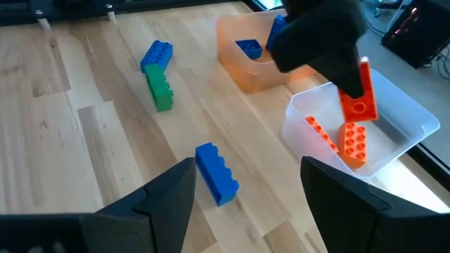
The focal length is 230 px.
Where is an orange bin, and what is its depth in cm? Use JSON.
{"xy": [256, 76], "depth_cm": 33.9}
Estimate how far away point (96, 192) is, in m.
0.239
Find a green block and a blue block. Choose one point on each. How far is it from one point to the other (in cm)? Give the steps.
Green block: pixel (162, 91), depth ≈ 30.1 cm
Blue block: pixel (222, 185), depth ≈ 23.8 cm
Difference in the image plane ≈ 13.5 cm
Depth difference = 30.1 - 23.8 = 6.3 cm
Straight-line distance = √(difference in the image plane² + depth difference²) = √(13.5² + 6.3²) = 14.9 cm
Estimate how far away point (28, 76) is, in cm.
31.5
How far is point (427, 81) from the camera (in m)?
2.177
